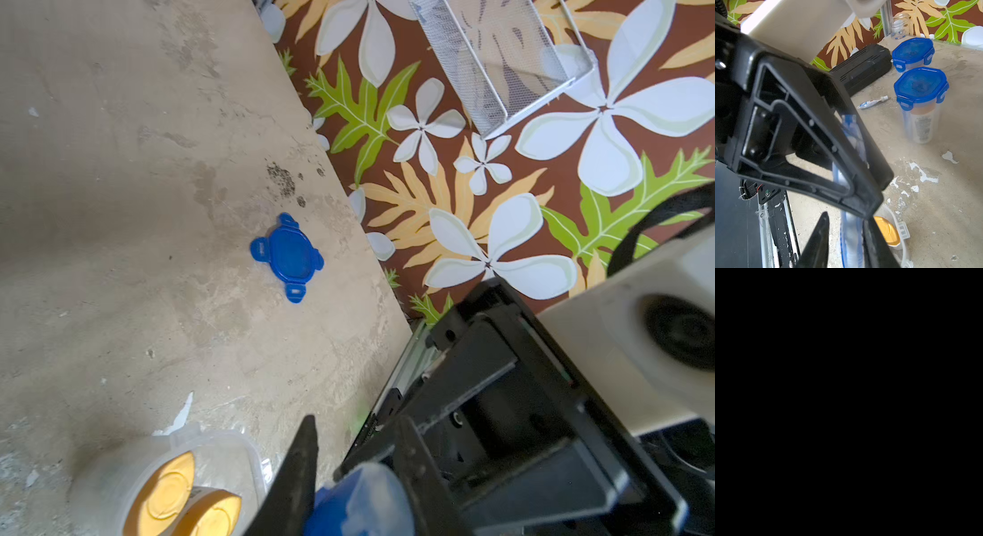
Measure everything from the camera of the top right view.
Only counting the approach direction, the white bottle @ [921, 126] is forward of the fingertip plane by 8.9 inches.
Relative to my fingers, the white bottle @ [921, 126] is on my right.
